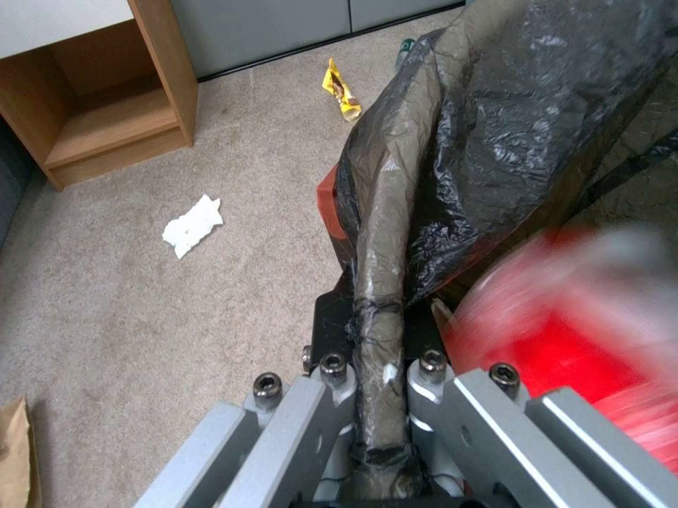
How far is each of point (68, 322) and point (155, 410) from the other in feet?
0.972

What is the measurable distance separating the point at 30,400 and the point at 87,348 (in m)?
0.107

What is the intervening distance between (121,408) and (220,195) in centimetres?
42.4

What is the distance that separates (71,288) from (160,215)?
22.5 cm

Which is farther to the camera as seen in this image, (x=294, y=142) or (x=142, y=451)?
(x=294, y=142)

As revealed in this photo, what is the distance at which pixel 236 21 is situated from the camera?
1.143m

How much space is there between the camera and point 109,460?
1.842 ft

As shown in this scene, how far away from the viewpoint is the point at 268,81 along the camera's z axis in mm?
1141

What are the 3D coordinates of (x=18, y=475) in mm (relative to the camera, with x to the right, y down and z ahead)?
(-503, 257, 536)

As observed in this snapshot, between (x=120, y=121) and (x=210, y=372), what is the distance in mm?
726

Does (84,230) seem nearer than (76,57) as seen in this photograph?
Yes

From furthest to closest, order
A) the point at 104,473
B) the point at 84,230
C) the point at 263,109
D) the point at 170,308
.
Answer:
the point at 263,109 > the point at 84,230 > the point at 170,308 > the point at 104,473

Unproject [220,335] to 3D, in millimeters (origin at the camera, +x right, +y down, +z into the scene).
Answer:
(-225, 113, 657)

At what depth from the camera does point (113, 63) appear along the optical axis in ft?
3.638

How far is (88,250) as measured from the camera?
0.829 m

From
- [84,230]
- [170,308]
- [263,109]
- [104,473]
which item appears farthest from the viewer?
[263,109]

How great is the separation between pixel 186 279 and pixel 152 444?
264 mm

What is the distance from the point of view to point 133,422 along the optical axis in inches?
23.20

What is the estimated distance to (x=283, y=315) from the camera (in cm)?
66.3

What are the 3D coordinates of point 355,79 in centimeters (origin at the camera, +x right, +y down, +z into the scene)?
(5.3, -41.6, 107.2)

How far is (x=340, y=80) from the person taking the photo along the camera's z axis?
1.023 m

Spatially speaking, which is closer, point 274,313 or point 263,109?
point 274,313

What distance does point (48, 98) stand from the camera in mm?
993
